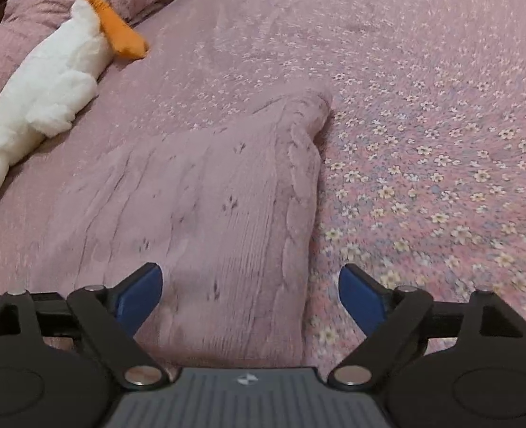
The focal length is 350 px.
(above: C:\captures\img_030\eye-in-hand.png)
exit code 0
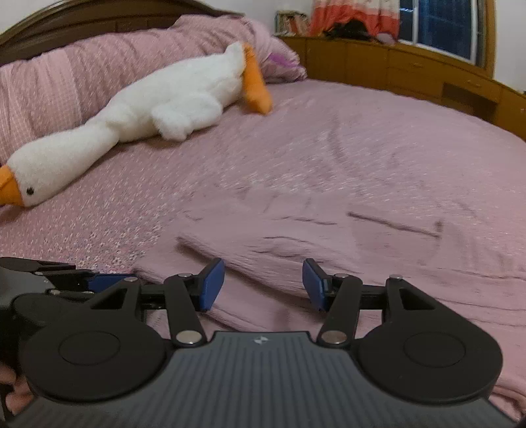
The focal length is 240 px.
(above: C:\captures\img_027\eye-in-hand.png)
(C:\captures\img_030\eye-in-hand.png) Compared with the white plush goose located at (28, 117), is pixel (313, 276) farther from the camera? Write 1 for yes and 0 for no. 0
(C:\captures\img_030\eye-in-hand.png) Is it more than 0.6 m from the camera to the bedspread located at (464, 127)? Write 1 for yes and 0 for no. 0
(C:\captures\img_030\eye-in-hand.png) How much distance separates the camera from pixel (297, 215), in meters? 0.195
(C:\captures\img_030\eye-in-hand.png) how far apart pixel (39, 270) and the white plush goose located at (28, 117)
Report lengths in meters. 0.536
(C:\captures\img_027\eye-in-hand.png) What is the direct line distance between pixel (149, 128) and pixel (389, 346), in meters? 0.645
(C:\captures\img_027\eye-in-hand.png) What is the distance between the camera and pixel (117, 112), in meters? 0.487
